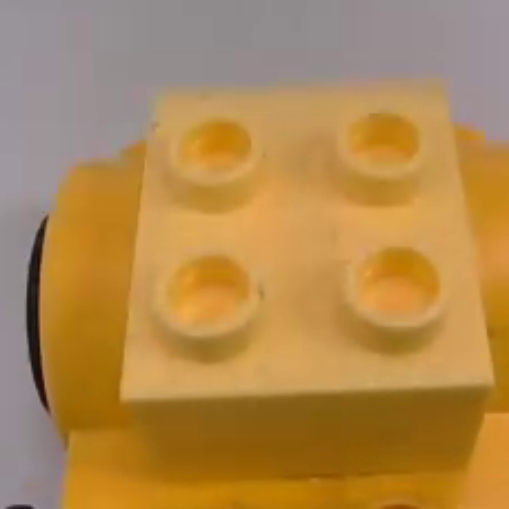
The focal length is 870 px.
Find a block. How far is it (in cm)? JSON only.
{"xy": [303, 330], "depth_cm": 7.6}
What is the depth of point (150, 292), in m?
0.078
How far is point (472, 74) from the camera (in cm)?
15.0
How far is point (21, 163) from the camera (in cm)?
13.9
